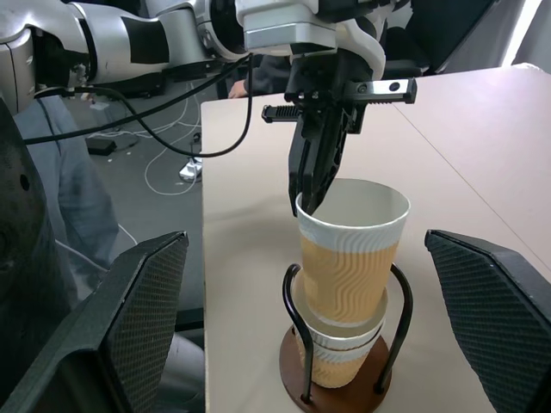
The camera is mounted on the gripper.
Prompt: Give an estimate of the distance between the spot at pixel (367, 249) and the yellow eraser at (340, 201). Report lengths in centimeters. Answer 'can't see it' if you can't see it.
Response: can't see it

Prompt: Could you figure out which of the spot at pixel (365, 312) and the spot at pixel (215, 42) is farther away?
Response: The spot at pixel (215, 42)

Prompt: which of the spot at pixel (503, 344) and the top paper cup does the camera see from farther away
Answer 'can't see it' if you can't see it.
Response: The top paper cup

